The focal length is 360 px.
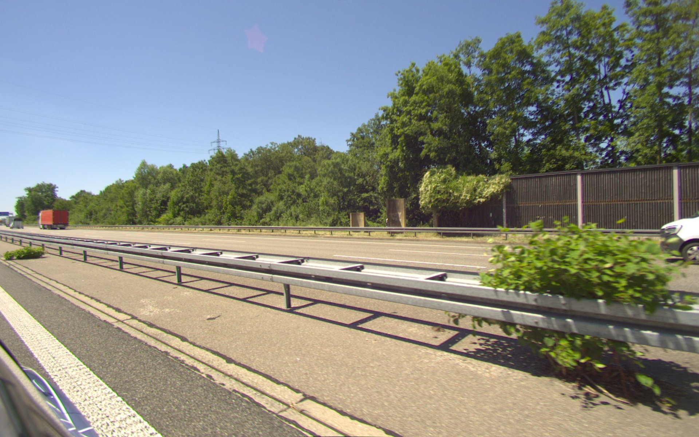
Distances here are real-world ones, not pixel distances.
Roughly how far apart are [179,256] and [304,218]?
28.8 m

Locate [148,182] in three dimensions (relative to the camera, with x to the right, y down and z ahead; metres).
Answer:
(-33.61, -5.75, 62.48)

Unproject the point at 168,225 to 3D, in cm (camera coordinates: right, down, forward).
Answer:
(-2700, 120, 5568)

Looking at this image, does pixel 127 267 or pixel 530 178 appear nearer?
pixel 127 267

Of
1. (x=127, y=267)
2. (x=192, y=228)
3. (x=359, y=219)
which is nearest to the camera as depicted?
(x=127, y=267)

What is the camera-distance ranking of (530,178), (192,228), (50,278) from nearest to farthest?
(50,278), (530,178), (192,228)

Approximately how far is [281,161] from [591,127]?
187ft

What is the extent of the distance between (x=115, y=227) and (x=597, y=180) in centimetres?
7197

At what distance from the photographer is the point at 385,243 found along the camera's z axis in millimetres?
22463

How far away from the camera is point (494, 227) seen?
2318 centimetres

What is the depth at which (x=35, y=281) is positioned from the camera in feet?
31.2

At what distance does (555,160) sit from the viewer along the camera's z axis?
23.1 meters

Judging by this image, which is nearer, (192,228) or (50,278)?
(50,278)

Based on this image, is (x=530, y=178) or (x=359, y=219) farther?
(x=359, y=219)

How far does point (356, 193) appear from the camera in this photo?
124 ft

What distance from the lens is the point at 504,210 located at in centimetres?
2270

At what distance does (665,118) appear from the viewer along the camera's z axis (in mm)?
18479

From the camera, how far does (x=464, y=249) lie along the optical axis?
56.1ft

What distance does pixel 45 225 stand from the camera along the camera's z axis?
7868 cm

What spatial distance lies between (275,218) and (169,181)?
110 ft

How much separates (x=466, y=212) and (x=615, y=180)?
27.2 ft

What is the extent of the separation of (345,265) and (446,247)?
28.9 ft

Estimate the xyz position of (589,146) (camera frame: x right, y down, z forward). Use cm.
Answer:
(1567, -437, 2319)
